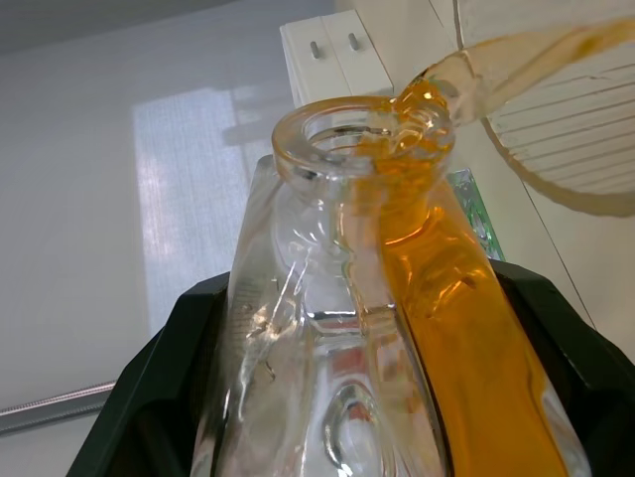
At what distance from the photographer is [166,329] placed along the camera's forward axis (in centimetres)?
6.8

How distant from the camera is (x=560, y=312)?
69 mm

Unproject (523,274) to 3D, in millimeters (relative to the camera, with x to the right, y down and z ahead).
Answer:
(41, 7, 77)

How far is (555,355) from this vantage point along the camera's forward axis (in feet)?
0.21

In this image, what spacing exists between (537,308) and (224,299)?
0.192 ft

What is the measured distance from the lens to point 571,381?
62 mm

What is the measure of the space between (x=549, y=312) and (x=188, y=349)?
6.3 centimetres

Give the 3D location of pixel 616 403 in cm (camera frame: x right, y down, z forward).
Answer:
(4.7, 2.6, 6.0)

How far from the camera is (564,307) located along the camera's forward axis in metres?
0.07

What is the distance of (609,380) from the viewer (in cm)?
6.0

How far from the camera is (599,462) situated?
62 mm

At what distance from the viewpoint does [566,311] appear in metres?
0.07

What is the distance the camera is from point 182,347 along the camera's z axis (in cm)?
6.5

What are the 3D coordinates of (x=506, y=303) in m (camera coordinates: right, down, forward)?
(0.035, 0.012, 0.071)
